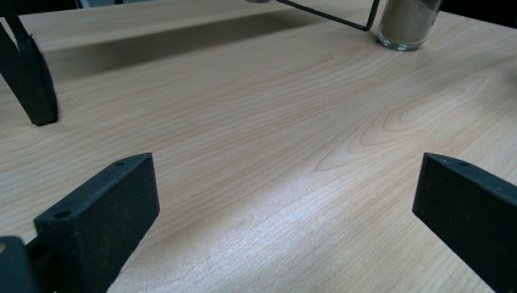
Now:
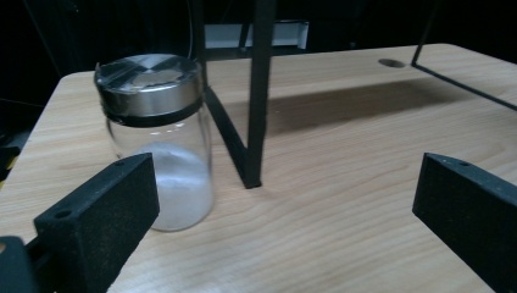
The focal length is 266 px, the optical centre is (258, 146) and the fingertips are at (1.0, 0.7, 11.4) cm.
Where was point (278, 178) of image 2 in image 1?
[83, 112]
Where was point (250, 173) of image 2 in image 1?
[36, 107]
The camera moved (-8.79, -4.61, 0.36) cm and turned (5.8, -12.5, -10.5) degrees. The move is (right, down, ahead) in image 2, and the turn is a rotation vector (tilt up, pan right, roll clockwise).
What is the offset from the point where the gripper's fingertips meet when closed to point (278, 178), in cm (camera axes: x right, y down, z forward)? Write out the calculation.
Same point in image 1: (83, 112)
Lens distortion: small
With the camera's turn undone = (83, 112) rotated by (-5.8, 12.5, 10.5) degrees = (163, 118)
Shift in x = 163 - 278 = -115 px
Pixels from centre = 163 - 258 = -95 px
Depth = (focal length × move right - pixels from centre × move ahead) / shift = (266 × (-8.79) - (-95) × 0.36) / (-115) = (-2338.14 - (-34.2)) / (-115) = -2303.94 / (-115) = 20.0 cm
Right of the camera = (x - centre x) × depth / focal length = (278 - 258) × 20.0 / 266 = 1.5 cm
Down from the camera = (y - centre y) × depth / focal length = (178 - 146) × 20.0 / 266 = 2.4 cm
Offset = (right, down, depth) - fingertips = (1.5, 2.4, 20.0) - (1.0, 0.7, 11.4) = (0.5, 1.7, 8.6) cm
Would closing now pinch that exact spot? no
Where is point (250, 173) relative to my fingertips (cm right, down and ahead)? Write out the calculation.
Same point in image 1: (36, 107)
Lens distortion: small
With the camera's turn undone = (36, 107) rotated by (-5.8, 12.5, 10.5) degrees = (129, 108)
Shift in x = 129 - 250 = -121 px
Pixels from centre = 129 - 258 = -129 px
Depth = (focal length × move right - pixels from centre × move ahead) / shift = (266 × (-8.79) - (-129) × 0.36) / (-121) = (-2338.14 - (-46.44)) / (-121) = -2291.7 / (-121) = 18.9 cm
Right of the camera = (x - centre x) × depth / focal length = (250 - 258) × 18.9 / 266 = -0.6 cm
Down from the camera = (y - centre y) × depth / focal length = (173 - 146) × 18.9 / 266 = 1.9 cm
Offset = (right, down, depth) - fingertips = (-0.6, 1.9, 18.9) - (1.0, 0.7, 11.4) = (-1.6, 1.2, 7.5) cm
Would closing now pinch that exact spot? no
